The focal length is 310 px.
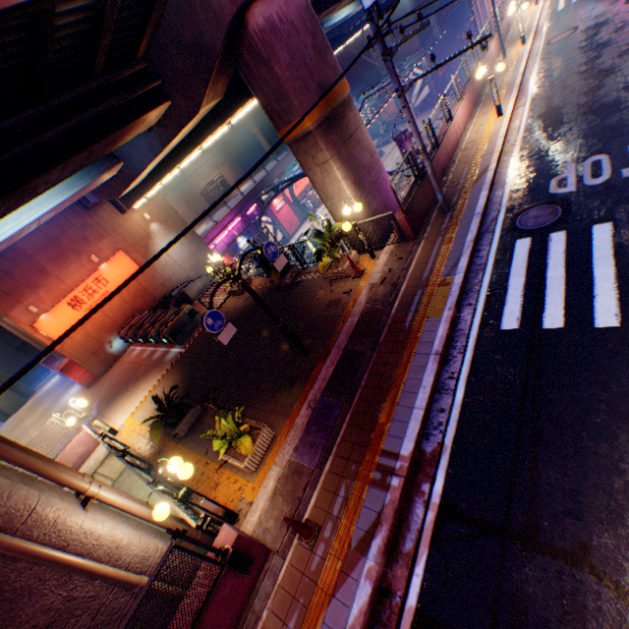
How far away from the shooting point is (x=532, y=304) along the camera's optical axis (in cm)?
692

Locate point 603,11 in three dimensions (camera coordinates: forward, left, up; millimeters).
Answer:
(16734, -15401, 16133)

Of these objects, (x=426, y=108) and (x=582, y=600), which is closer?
(x=582, y=600)

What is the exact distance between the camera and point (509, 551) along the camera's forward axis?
440 centimetres

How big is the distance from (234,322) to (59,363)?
46.5 ft

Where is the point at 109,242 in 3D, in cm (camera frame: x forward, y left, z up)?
(2069, 1348, 475)

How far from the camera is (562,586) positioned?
3924 millimetres

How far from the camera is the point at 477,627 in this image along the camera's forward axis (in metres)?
4.08

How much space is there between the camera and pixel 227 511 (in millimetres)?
6656

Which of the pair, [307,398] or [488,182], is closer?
[307,398]

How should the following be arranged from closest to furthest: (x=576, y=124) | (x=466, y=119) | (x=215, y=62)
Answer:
(x=215, y=62) → (x=576, y=124) → (x=466, y=119)

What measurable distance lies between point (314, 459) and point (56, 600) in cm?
466

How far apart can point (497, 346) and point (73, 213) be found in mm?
23673

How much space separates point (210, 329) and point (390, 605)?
19.5ft

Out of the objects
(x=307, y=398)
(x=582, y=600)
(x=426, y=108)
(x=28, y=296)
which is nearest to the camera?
(x=582, y=600)

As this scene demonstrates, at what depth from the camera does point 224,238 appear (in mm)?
31609

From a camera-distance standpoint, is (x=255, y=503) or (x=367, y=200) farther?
(x=367, y=200)

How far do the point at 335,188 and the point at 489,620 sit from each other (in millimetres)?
11234

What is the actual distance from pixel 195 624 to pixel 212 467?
12.4 ft

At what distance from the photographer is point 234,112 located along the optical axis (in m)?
11.7

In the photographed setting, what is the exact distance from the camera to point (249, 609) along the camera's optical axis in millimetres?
5527

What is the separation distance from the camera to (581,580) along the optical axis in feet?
12.7

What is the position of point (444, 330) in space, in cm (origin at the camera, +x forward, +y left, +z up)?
(748, -310, -39)
